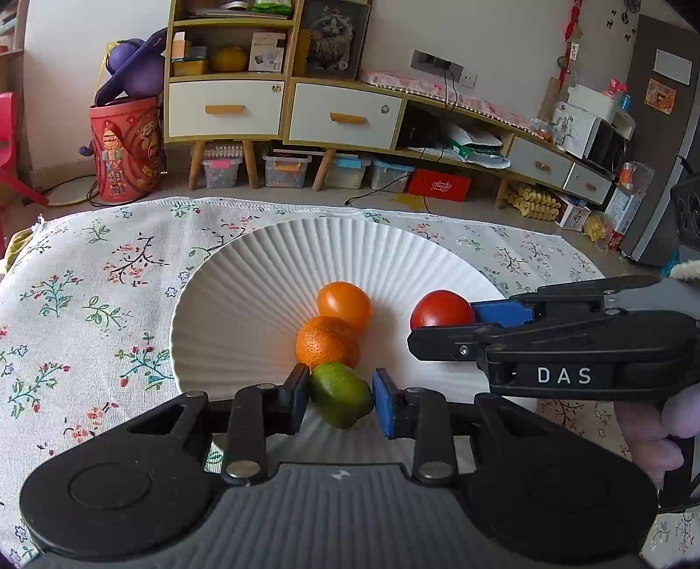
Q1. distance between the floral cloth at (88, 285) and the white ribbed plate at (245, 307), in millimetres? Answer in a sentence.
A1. Taking depth into account, the floral cloth at (88, 285) and the white ribbed plate at (245, 307) are 136 millimetres apart.

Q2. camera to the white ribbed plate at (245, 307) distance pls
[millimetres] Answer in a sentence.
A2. From the look of it, the white ribbed plate at (245, 307) is 188 millimetres from the camera.

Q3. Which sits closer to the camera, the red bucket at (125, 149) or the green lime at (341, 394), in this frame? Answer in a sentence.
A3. Looking at the red bucket at (125, 149) and the green lime at (341, 394), the camera sits closer to the green lime.

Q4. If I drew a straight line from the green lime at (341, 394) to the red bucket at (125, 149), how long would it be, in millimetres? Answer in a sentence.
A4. The distance of the green lime at (341, 394) from the red bucket at (125, 149) is about 1079 millimetres.

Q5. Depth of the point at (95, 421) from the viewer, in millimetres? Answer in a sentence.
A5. Relative to the camera, the point at (95, 421) sits at a depth of 131 millimetres.

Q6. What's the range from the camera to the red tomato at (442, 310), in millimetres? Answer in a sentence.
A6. The range from the camera to the red tomato at (442, 310) is 171 millimetres.

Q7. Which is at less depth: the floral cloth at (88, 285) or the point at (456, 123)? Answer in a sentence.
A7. Of the floral cloth at (88, 285) and the point at (456, 123), the shallower in depth is the floral cloth at (88, 285).

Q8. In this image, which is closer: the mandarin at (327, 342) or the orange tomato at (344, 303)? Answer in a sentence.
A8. Measured from the camera, the closer of the mandarin at (327, 342) and the orange tomato at (344, 303) is the mandarin.

